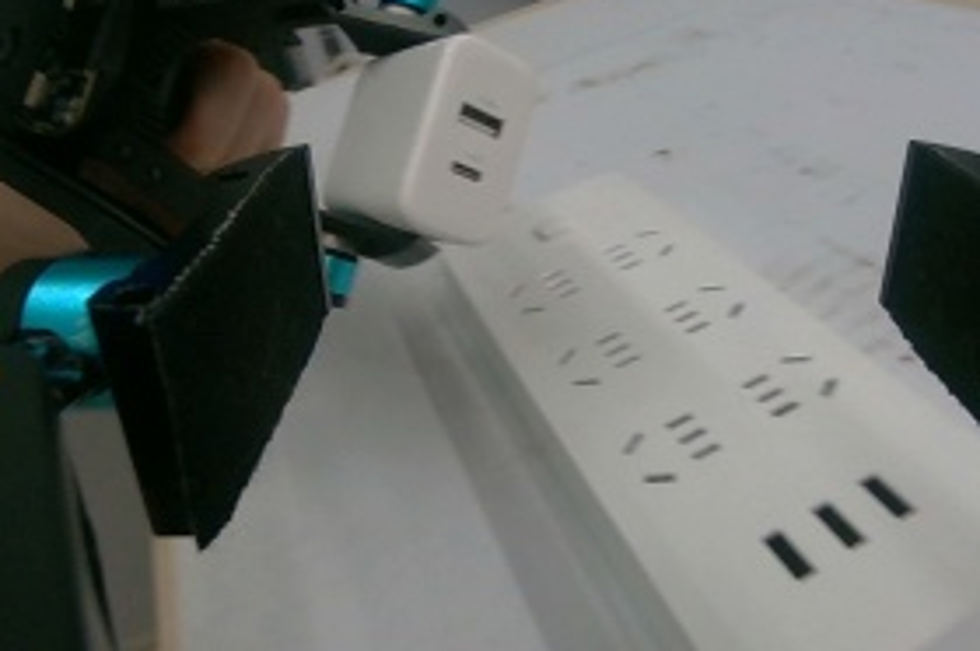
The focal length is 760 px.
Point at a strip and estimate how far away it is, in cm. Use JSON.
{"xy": [680, 418], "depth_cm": 20.6}
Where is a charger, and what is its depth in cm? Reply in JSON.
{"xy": [432, 141], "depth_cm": 16.9}
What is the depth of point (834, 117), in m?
0.396
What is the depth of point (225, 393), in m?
0.080
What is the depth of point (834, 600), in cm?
15.6
